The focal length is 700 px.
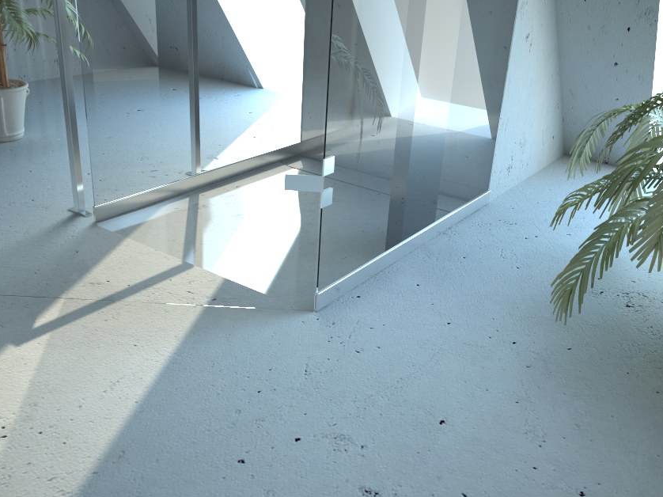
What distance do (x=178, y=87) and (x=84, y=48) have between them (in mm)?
245

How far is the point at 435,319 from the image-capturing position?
6.77 feet

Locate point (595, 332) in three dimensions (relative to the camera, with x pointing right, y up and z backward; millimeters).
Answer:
(771, -246, -2042)

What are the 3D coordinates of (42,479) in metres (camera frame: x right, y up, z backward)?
(-0.57, -0.46, -1.39)

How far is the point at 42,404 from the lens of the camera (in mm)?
1610

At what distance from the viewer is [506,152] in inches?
119

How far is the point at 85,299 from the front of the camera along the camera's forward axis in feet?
6.74

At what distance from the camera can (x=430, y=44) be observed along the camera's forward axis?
2177 mm

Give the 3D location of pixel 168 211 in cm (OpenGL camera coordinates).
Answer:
(-45, 10, -194)

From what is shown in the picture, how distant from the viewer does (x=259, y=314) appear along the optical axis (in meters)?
2.03

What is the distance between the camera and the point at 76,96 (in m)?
1.81

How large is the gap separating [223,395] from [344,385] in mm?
297

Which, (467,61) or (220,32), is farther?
(467,61)

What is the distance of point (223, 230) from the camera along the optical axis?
6.43ft

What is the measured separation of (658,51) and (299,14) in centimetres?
195

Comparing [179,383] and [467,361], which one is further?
[467,361]

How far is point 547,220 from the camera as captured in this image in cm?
285

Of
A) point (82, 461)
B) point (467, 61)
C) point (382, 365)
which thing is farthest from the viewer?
point (467, 61)

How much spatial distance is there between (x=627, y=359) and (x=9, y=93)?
5.85 feet

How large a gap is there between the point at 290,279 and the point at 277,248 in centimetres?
10

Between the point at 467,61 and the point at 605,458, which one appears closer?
the point at 605,458

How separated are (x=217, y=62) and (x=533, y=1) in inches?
61.7

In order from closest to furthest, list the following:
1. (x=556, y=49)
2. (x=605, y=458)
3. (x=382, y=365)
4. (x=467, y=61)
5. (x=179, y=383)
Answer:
(x=605, y=458) < (x=179, y=383) < (x=382, y=365) < (x=467, y=61) < (x=556, y=49)
